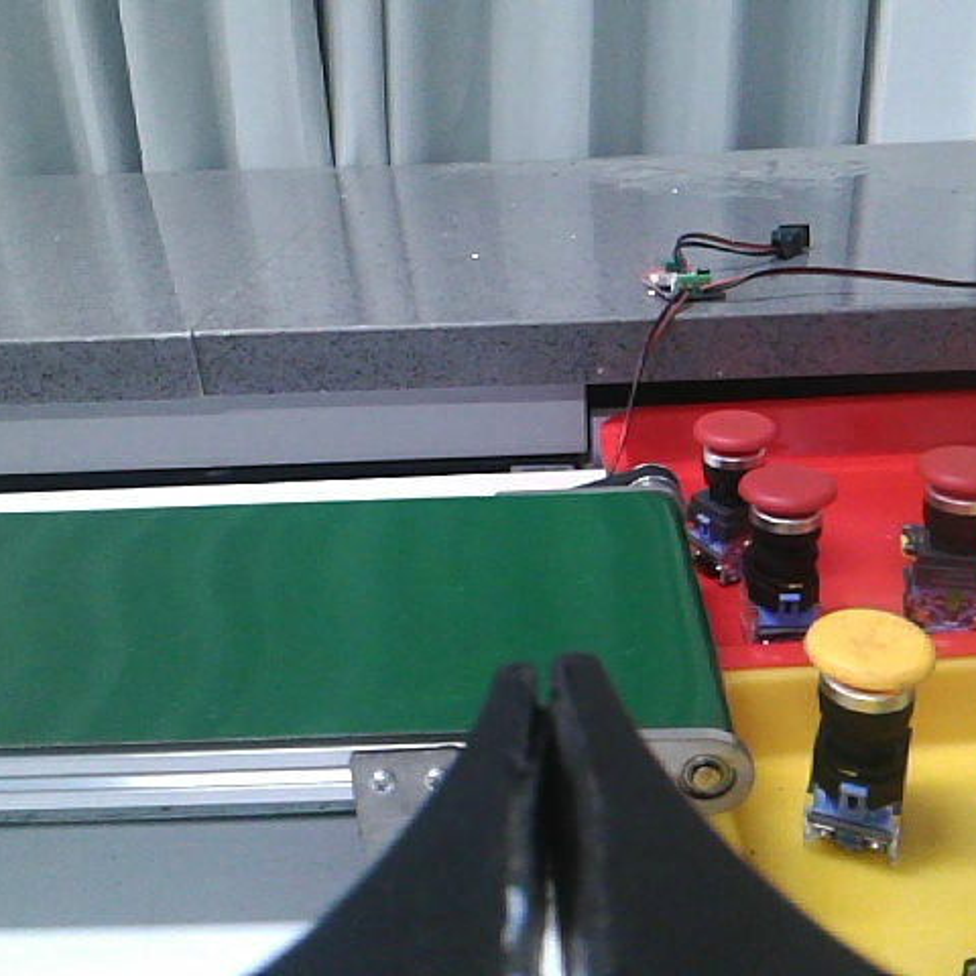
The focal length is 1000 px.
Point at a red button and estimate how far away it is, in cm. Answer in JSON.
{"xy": [777, 489], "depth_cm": 40.0}
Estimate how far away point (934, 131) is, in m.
1.142
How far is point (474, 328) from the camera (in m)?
0.560
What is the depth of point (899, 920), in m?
0.307
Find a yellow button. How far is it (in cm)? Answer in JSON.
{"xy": [863, 649], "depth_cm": 30.5}
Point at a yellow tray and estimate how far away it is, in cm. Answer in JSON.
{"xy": [972, 885], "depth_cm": 31.7}
